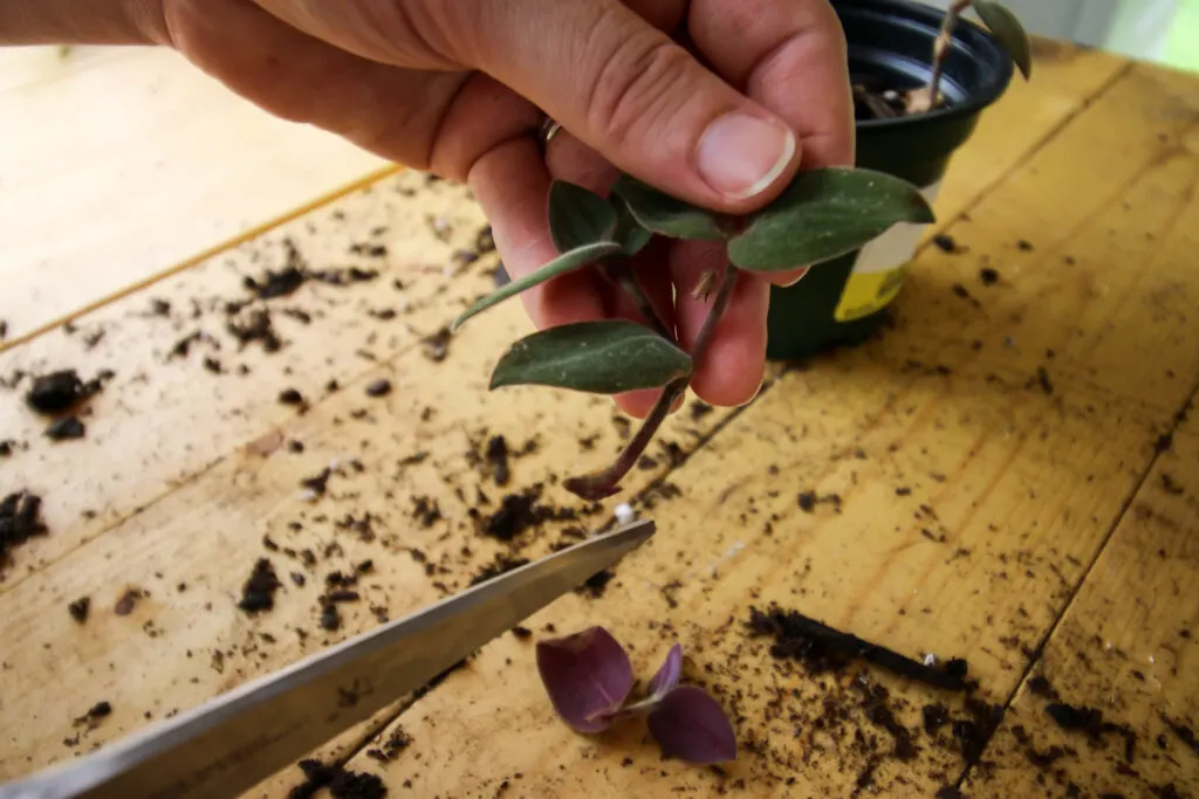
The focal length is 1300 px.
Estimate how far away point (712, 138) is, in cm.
19.3
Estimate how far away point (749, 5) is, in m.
0.227
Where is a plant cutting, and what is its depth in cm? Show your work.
Position in the image: (651, 344)
Endpoints: (493, 384), (889, 176)
Apparent span = sqrt((889 - 493)^2 + (384 - 176)^2) = 447 px
Real span: about 6.4 cm
Depth = focal length * real span / apparent span = 1300 * 6.4 / 447 = 18.6 cm
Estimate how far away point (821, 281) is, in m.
0.263
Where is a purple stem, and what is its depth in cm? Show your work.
Position in the image: (656, 414)
Endpoints: (591, 498), (735, 268)
Apparent span = sqrt((735 - 591)^2 + (498 - 268)^2) = 271 px
Real span: about 4.3 cm
Depth = focal length * real span / apparent span = 1300 * 4.3 / 271 = 20.6 cm
